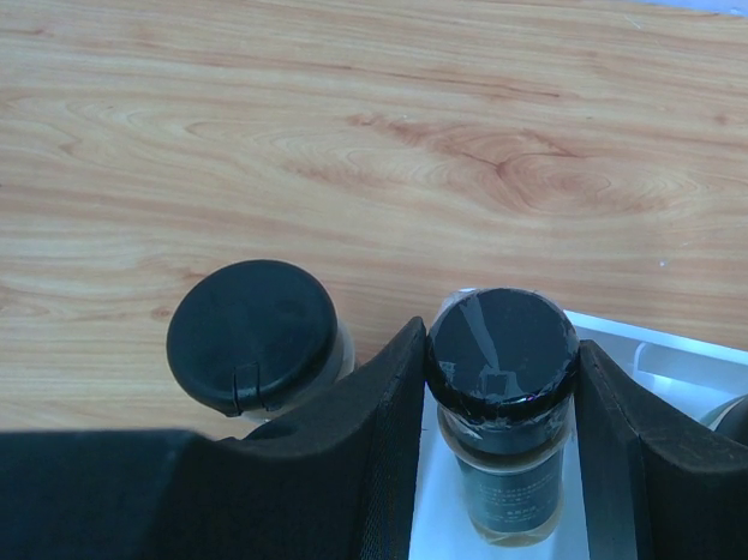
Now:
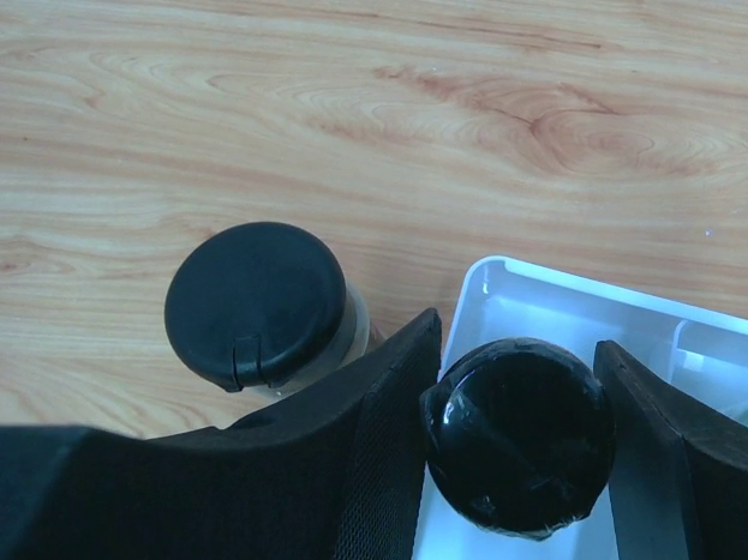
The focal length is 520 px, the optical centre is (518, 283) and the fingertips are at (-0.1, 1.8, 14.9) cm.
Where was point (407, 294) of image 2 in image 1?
[384, 327]
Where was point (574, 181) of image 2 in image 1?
[538, 219]
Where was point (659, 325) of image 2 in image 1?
[621, 348]
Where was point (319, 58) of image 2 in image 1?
[295, 106]
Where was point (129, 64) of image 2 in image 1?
[106, 112]
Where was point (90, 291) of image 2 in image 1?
[64, 333]
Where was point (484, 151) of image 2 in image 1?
[454, 192]
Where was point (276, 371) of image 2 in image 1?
[274, 395]
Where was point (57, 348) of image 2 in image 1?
[29, 391]
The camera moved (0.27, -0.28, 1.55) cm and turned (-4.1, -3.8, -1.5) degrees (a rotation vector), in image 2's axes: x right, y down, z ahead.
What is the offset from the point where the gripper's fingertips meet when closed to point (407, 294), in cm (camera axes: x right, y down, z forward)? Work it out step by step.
Same point in image 1: (384, 327)
Lens distortion: small
Without the rotation = (384, 327) rotated by (4.1, 3.8, 1.5) degrees = (420, 286)
Disparity in x = 420 − 407 = 13 px
Pixels from centre = 420 − 518 = -98 px
Depth = (focal length × move right − pixels from centre × move ahead) ÷ disparity = (520 × 0.27 − (-98) × 1.55) ÷ 13 = (140.4 − (-151.9)) ÷ 13 = 292.3 ÷ 13 = 22.5 cm
Right of the camera = (x − centre x) × depth ÷ focal length = (407 − 518) × 22.5 ÷ 520 = -4.8 cm
Down from the camera = (y − centre y) × depth ÷ focal length = (294 − 283) × 22.5 ÷ 520 = 0.5 cm
Offset = (right, down, depth) − fingertips = (-4.8, 0.5, 22.5) − (-0.1, 1.8, 14.9) = (-4.7, -1.3, 7.6) cm
Between the fingers? no
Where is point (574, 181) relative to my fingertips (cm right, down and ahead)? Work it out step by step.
Same point in image 1: (538, 219)
Lens distortion: small
Without the rotation = (538, 219) rotated by (4.1, 3.8, 1.5) degrees = (575, 181)
Disparity in x = 575 − 574 = 1 px, too small to triangulate
Depth ≈ 25.5 cm
Right of the camera = (x − centre x) × depth ÷ focal length = (574 − 518) × 25.5 ÷ 520 = 2.7 cm
Down from the camera = (y − centre y) × depth ÷ focal length = (181 − 283) × 25.5 ÷ 520 = -5.0 cm
Offset = (right, down, depth) − fingertips = (2.7, -5.0, 25.5) − (-0.1, 1.8, 14.9) = (2.8, -6.8, 10.6) cm
Between the fingers? no
